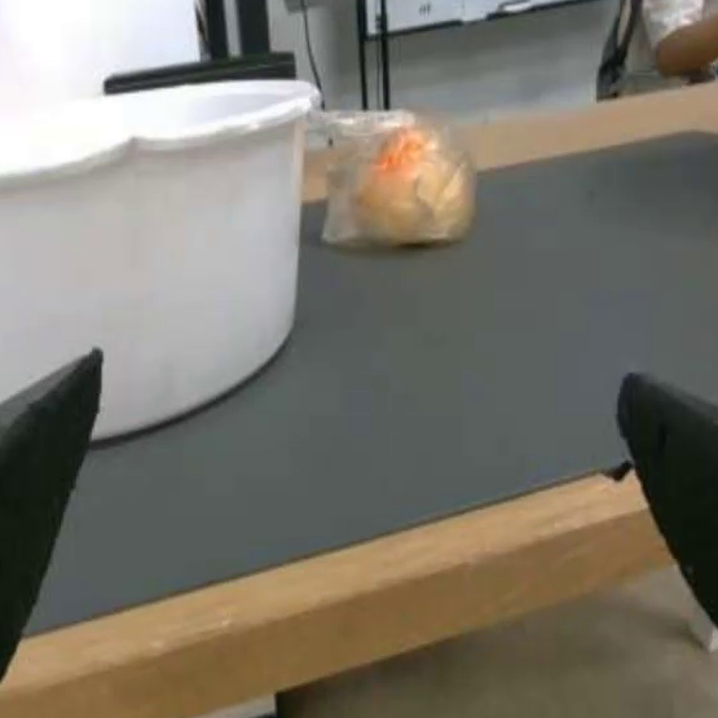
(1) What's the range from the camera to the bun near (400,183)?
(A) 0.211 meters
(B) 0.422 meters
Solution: B
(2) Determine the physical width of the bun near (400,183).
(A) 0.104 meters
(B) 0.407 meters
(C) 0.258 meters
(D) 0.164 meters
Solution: A
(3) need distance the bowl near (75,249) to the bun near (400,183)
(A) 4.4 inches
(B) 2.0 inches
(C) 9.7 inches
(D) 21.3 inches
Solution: C
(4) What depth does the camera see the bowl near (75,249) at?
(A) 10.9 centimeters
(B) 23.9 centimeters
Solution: B
